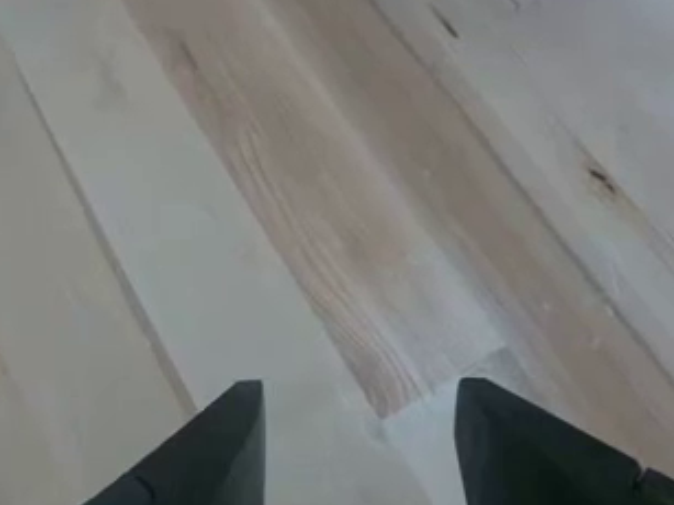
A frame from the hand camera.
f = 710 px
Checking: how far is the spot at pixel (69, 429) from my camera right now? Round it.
Depth: 20 cm.
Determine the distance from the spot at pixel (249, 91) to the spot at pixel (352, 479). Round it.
Around 13 cm.
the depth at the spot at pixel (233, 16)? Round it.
26 cm or so.
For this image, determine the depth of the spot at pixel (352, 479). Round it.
Looks like 20 cm.
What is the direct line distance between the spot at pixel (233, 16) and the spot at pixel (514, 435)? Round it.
Straight line: 21 cm.
